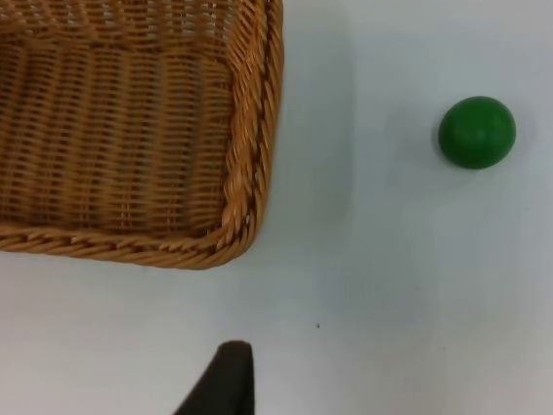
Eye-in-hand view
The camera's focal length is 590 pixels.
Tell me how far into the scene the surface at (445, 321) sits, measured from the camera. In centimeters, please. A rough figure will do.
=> About 35 cm from the camera.
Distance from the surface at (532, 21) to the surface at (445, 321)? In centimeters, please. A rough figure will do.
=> My estimate is 22 cm.
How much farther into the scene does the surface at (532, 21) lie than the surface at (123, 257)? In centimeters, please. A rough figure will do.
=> I'd say 11 cm.
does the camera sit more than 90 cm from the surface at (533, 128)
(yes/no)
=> no
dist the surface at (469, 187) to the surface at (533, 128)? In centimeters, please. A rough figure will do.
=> My estimate is 6 cm.
